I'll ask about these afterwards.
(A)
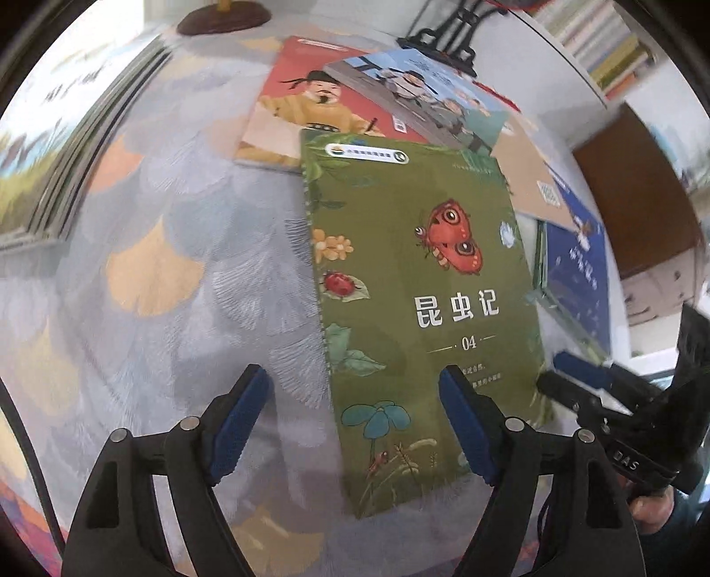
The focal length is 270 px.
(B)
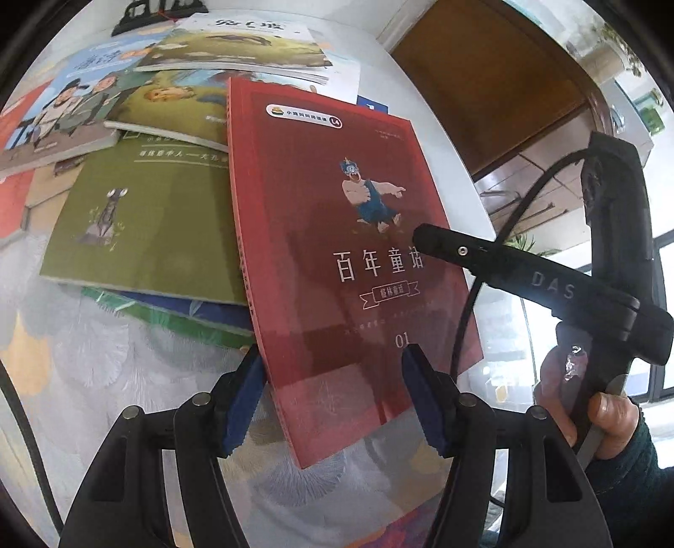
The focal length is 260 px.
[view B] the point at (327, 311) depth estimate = 12.8 centimetres
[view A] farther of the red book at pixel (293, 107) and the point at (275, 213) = the red book at pixel (293, 107)
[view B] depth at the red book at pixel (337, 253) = 13.8 centimetres
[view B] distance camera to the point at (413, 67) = 36.0 centimetres
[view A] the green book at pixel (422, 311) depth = 13.8 centimetres
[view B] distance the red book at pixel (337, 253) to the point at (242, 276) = 5.1 centimetres
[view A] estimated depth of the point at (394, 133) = 17.3 centimetres
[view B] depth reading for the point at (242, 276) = 11.7 centimetres
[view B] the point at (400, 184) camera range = 17.6 centimetres
